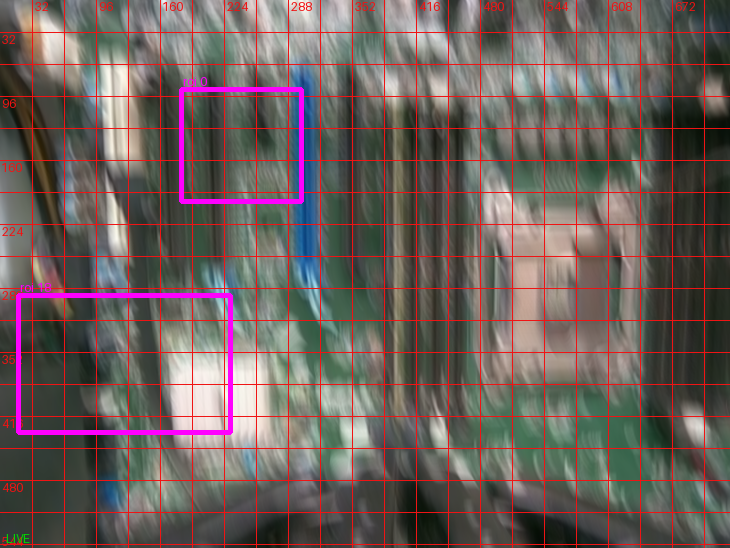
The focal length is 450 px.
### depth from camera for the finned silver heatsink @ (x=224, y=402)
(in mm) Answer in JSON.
{"answer_mm": 210}

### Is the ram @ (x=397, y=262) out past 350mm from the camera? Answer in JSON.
{"answer": false}

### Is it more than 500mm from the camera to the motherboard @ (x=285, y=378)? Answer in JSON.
{"answer": false}

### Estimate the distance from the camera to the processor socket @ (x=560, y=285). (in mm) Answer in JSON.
{"answer_mm": 211}

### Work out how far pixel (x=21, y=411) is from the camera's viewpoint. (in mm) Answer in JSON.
{"answer_mm": 160}

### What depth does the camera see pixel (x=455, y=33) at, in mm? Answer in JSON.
{"answer_mm": 203}

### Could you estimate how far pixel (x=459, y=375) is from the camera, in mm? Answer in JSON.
{"answer_mm": 212}

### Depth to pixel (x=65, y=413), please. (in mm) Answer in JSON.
{"answer_mm": 183}

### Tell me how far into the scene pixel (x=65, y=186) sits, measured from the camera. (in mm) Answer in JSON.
{"answer_mm": 205}

